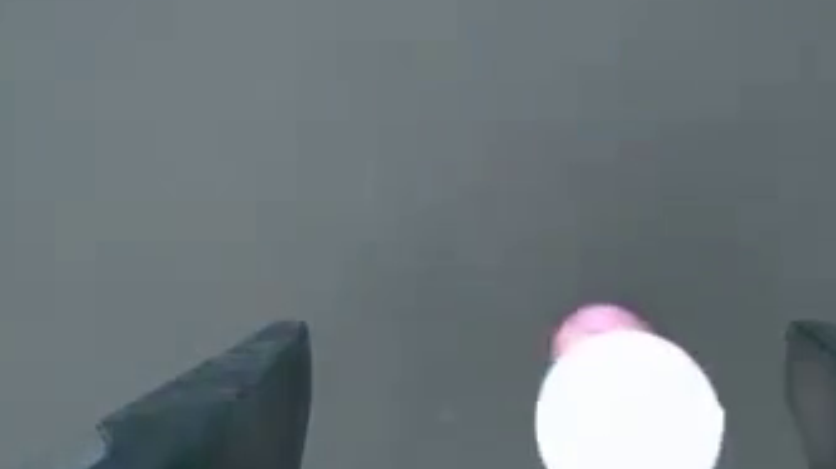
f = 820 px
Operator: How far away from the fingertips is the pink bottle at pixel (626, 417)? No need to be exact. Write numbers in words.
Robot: two centimetres
